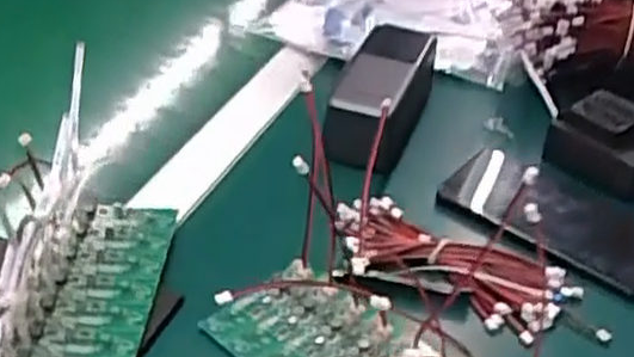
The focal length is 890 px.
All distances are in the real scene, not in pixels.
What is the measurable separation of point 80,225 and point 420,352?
0.737 feet

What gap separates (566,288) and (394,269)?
0.346 feet

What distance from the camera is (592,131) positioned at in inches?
24.20

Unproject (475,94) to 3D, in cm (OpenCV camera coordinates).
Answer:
(13.0, -6.8, 72.5)

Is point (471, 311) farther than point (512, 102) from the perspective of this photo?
No

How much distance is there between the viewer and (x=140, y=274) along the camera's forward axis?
1.728 ft

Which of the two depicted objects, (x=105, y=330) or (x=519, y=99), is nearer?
(x=105, y=330)

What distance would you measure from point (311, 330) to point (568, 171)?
9.31 inches

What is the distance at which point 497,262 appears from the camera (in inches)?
21.04

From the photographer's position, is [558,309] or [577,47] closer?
[558,309]

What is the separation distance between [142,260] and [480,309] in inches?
8.03

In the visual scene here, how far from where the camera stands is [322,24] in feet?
2.474

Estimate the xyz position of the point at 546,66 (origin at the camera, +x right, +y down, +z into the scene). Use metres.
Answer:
(0.183, -0.089, 0.706)

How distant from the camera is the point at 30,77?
3.645 ft

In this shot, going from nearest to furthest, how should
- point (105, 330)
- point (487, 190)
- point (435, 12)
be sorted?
point (105, 330) < point (487, 190) < point (435, 12)

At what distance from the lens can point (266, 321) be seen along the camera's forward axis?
50.6cm

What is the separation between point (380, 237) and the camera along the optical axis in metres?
0.559

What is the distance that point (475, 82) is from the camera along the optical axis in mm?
730

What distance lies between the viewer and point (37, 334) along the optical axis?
1.574 ft

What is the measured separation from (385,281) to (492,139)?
19.8 centimetres

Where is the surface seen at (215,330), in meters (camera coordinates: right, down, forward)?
(-0.057, 0.086, 0.499)

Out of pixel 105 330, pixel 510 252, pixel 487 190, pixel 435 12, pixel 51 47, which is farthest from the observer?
pixel 51 47

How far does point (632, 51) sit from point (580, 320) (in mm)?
269
